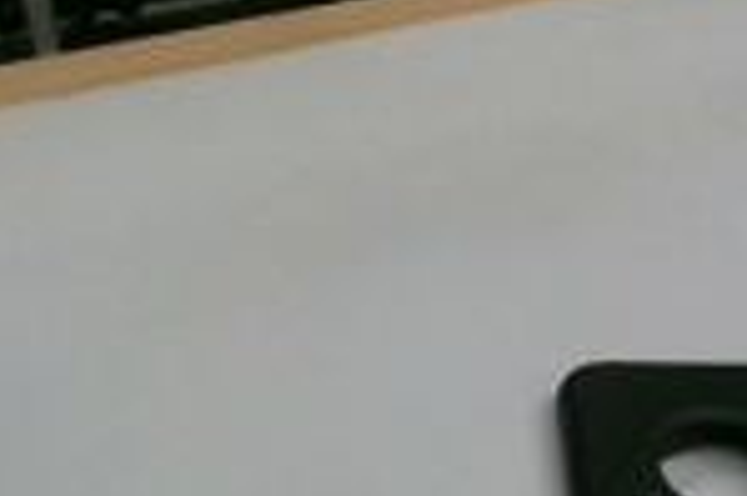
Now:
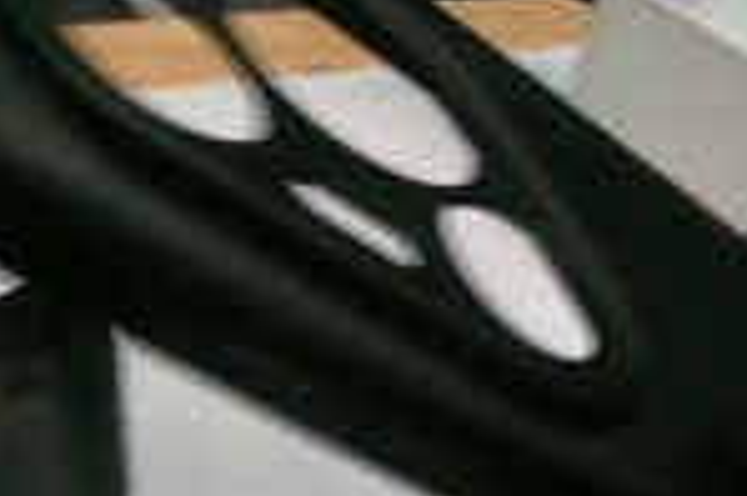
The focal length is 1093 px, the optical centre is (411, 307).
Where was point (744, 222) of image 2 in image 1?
out of view
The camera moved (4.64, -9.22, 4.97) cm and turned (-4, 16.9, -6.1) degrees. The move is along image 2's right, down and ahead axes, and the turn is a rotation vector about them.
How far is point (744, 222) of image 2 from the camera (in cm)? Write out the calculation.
Match in image 1: out of view, so can't triangulate
Depth ≈ 41.4 cm
